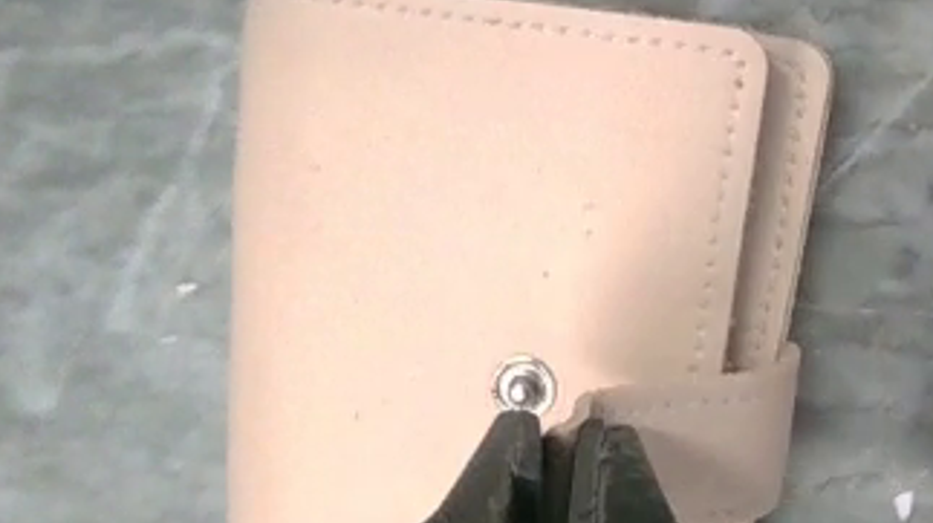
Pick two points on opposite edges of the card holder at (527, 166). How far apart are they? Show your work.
Real span: about 8.5 cm
Opposite edges: (231, 308), (793, 346)
Span in pixels = sqrt((793 - 231)^2 + (346 - 308)^2) = 563 px
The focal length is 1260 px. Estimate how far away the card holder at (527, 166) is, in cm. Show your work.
Distance from the camera = focal length * real span / span in pixels = 1260 * 8.5 / 563 = 19.0 cm
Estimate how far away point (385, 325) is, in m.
0.185
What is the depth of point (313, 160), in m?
0.181
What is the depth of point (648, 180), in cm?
17.2
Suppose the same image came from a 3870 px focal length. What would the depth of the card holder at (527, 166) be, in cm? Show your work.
Distance from the camera = focal length * real span / span in pixels = 3870 * 8.5 / 563 = 58.4 cm
